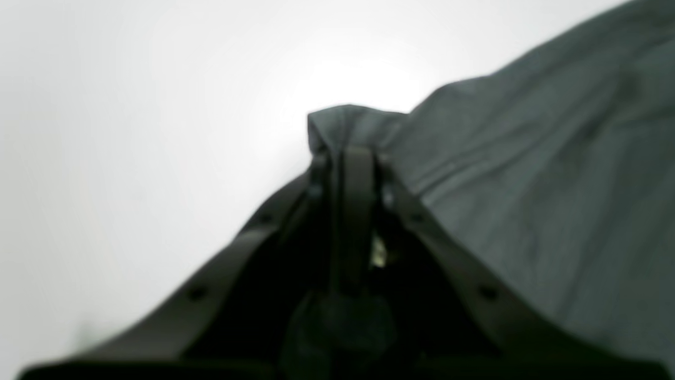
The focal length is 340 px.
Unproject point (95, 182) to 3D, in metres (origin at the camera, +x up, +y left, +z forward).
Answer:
(0.003, 0.101, 0.143)

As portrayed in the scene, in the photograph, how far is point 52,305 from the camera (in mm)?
148

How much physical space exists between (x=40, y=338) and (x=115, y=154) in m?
0.09

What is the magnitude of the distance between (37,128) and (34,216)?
37 millimetres

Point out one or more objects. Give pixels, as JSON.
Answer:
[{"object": "T-shirt", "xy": [564, 179]}]

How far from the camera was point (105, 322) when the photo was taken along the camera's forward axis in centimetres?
14.5

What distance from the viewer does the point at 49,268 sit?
0.483 ft

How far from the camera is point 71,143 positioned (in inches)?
5.65

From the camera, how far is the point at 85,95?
0.14 metres

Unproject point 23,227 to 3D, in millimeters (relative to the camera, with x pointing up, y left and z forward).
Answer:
(-16, 135, 147)

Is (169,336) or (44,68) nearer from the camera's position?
(169,336)

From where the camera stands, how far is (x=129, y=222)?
14.2 centimetres

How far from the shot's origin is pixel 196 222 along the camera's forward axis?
139 millimetres

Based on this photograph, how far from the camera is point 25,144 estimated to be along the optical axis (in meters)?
0.14

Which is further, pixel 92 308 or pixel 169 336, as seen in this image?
pixel 92 308

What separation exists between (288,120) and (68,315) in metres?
0.13
